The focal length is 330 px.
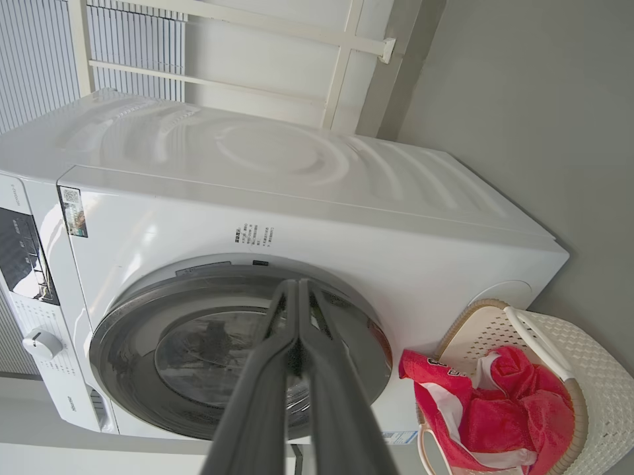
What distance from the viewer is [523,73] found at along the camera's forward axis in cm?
62.6

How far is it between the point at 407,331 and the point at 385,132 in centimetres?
76.6

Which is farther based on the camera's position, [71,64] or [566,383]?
[71,64]

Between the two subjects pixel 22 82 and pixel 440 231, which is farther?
pixel 22 82

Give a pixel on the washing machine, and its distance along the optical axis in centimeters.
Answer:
[275,197], 43.1 centimeters

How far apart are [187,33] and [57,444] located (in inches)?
79.75

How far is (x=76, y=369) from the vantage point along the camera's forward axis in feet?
1.70

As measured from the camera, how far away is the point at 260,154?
1.782ft

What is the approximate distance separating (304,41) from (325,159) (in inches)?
28.69

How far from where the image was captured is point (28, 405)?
161.0 centimetres

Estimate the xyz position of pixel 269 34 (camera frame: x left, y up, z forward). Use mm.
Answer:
(159, 681, 1064)

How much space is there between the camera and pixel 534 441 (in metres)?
0.42

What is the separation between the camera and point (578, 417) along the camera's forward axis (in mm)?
325

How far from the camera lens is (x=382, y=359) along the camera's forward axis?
1.674 ft

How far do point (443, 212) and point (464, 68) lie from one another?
1.680 ft

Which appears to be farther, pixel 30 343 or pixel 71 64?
pixel 71 64

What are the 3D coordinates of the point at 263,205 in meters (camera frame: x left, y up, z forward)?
(0.069, 0.041, 0.406)

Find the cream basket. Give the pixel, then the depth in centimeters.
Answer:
[598,383], 36.1 centimeters

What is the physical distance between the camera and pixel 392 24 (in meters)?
1.07
